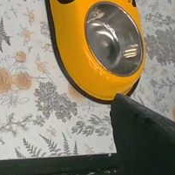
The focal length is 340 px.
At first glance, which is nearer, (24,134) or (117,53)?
(24,134)

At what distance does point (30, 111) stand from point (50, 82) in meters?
0.07

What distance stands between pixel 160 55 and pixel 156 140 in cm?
67.3

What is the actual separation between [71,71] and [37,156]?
0.501 feet

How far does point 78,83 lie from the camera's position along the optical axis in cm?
58.2

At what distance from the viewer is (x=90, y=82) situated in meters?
0.58

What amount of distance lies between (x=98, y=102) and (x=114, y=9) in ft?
0.57

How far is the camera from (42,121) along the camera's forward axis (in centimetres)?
52.6

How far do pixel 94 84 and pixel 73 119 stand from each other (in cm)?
6.9

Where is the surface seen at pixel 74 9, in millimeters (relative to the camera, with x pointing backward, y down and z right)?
(-568, -130, -22)

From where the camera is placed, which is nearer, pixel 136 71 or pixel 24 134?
pixel 24 134

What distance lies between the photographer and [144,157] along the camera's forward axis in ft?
0.38

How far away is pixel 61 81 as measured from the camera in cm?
56.9

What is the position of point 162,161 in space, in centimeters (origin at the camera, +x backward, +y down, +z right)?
(-10.4, 2.0, 2.0)

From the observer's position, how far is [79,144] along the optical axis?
1.851 feet

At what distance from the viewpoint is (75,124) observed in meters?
0.57

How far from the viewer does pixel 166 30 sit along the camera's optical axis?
2.626 feet

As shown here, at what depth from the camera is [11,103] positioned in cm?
49.8

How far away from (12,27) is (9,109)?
133mm

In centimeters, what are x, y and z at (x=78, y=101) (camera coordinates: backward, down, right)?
(-58.2, 2.3, -1.7)
